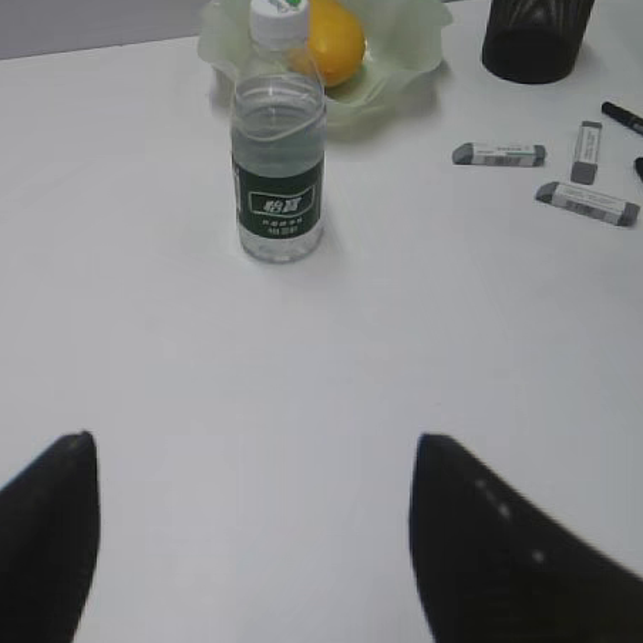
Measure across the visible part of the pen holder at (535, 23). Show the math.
Real span: about 7.7 cm
Edge pixels: (488, 18), (583, 36)
Apparent span = sqrt((583 - 488)^2 + (36 - 18)^2) = 97 px
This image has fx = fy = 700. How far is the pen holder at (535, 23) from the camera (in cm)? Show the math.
Depth = focal length * real span / apparent span = 700 * 7.7 / 97 = 55.6 cm
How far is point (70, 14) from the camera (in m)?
0.658
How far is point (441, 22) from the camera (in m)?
0.570
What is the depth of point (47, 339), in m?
0.450
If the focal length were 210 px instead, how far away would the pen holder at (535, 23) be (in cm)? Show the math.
Depth = focal length * real span / apparent span = 210 * 7.7 / 97 = 16.7 cm
